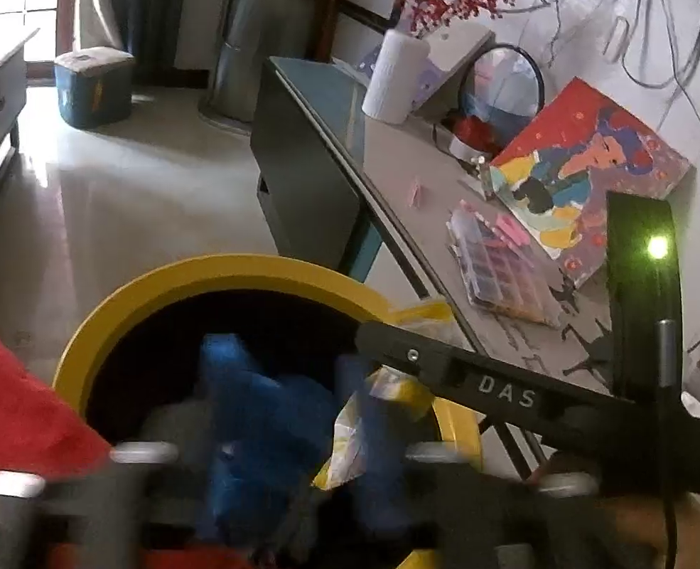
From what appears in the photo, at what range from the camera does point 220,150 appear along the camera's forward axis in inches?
56.90

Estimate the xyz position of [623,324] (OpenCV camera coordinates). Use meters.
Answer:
(0.102, 0.015, 0.138)

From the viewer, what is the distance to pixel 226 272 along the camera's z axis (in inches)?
12.46

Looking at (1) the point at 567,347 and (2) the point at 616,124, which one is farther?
(2) the point at 616,124

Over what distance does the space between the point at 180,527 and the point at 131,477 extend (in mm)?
13

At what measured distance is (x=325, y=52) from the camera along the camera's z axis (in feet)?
5.174

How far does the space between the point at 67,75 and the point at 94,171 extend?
1.412 ft

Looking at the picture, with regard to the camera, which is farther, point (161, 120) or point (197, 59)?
point (197, 59)

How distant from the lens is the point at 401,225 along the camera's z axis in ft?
1.978

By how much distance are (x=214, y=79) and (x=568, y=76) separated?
134.6cm

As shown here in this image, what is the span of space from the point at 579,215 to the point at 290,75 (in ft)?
2.405

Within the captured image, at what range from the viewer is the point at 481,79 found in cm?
90.5

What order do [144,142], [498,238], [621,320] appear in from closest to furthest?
[621,320]
[498,238]
[144,142]

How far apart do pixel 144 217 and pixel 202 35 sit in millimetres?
1041

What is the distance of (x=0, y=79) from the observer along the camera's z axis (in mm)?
772

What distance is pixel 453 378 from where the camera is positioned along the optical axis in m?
0.154

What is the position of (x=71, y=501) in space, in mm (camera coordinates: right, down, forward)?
(-51, 42, 63)

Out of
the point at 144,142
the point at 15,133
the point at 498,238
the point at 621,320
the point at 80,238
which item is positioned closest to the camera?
the point at 621,320

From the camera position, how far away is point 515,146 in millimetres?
763

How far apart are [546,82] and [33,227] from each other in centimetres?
127.8

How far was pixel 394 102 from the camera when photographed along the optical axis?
861 mm

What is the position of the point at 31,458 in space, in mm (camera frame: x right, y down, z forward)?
(-115, 67, 121)

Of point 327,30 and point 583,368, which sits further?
point 327,30
